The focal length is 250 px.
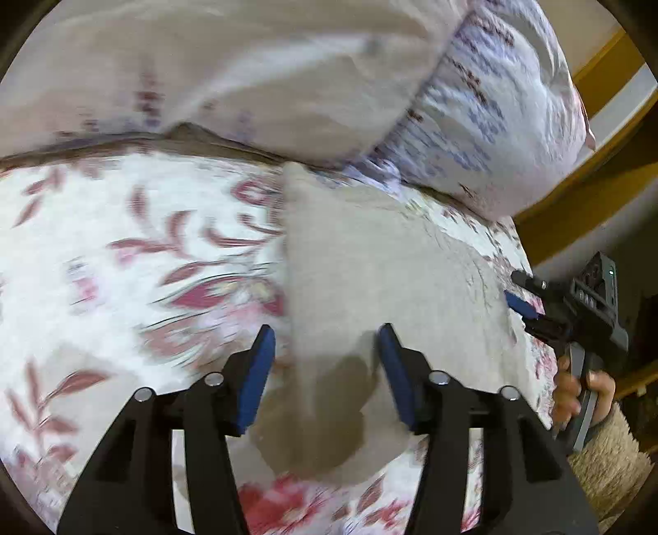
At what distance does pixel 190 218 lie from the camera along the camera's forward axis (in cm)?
16.4

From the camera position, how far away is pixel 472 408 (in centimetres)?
6.7

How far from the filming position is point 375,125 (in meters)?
0.20

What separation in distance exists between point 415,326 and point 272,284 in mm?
104

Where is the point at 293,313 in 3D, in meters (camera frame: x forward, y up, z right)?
(0.144, -0.023, -0.022)

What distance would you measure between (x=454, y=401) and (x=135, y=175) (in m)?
0.25

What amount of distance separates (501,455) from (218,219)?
0.21 metres

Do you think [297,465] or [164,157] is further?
[164,157]

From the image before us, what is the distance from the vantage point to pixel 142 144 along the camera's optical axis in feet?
0.52

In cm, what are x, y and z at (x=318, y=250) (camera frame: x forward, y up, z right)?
(16.1, 1.5, -0.8)

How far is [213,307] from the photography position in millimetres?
149

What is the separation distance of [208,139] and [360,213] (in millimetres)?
148

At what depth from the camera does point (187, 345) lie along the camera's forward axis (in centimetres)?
13.2

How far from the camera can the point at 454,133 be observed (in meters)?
0.24

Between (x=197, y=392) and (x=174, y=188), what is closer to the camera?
(x=197, y=392)

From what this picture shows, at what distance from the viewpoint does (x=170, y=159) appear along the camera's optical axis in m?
0.17

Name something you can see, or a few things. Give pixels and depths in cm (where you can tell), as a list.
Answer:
- small beige garment [370, 280]
- flower-patterned bedspread [123, 255]: 12.9 cm
- bed [530, 354]: 35.9 cm

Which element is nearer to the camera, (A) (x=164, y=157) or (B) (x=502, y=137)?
(A) (x=164, y=157)
